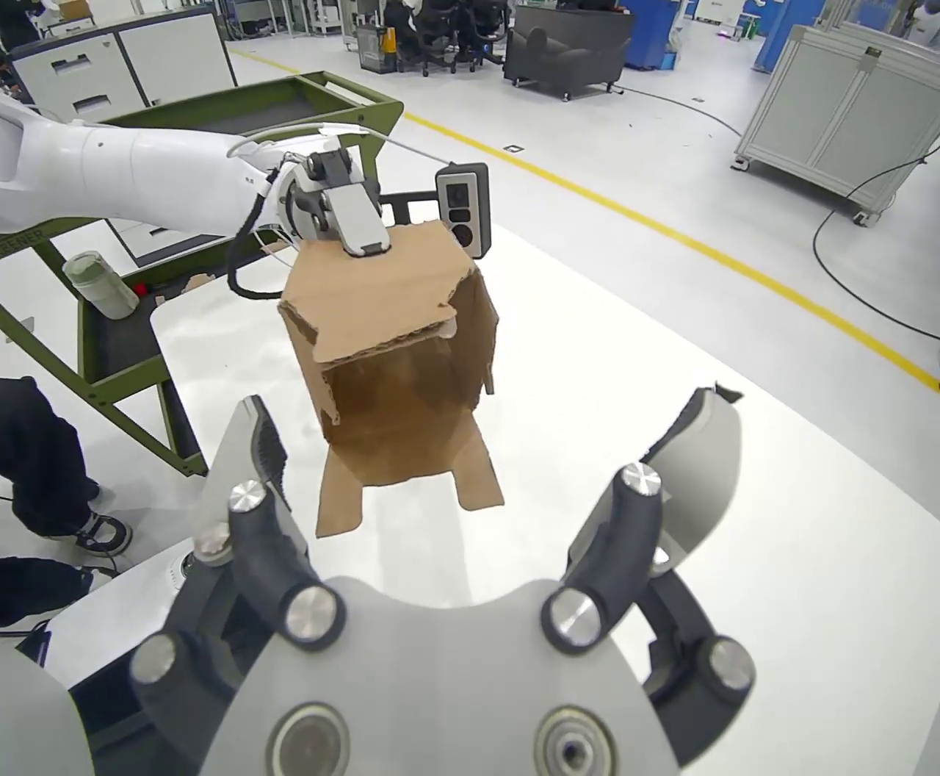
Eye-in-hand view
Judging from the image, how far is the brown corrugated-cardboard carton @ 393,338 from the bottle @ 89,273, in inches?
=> 35.4 inches
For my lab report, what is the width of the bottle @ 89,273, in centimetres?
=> 7.6 centimetres
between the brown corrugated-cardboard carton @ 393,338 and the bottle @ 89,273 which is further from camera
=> the bottle
